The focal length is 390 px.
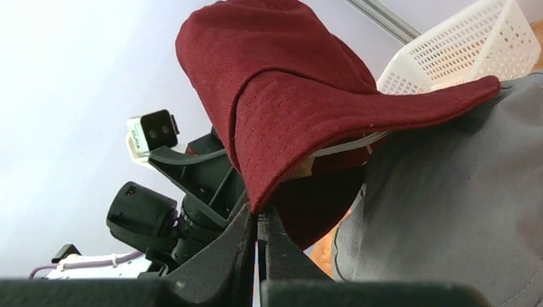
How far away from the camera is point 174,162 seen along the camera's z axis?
1.131 ft

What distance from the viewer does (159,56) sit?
0.87 m

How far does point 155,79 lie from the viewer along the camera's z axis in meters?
0.88

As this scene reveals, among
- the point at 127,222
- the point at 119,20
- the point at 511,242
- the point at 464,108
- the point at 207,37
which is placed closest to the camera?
the point at 511,242

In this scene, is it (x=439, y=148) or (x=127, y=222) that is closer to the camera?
(x=439, y=148)

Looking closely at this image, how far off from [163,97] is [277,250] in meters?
0.84

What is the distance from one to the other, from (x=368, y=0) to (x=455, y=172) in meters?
0.83

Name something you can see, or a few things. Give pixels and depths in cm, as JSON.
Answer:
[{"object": "brim", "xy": [276, 83], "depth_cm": 15.5}]

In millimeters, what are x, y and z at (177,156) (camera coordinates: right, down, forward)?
(-85, 3, 351)

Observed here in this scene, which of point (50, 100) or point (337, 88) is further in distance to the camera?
point (50, 100)

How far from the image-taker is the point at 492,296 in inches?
5.18

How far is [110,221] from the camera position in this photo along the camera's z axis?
16.59 inches

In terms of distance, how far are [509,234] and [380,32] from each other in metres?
0.86

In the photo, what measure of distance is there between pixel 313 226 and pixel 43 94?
856mm

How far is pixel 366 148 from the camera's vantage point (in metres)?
0.21

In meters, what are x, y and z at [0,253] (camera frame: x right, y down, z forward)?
(-0.620, 0.228, 0.881)

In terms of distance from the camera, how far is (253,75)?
0.16 meters

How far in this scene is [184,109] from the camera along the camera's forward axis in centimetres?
88.9
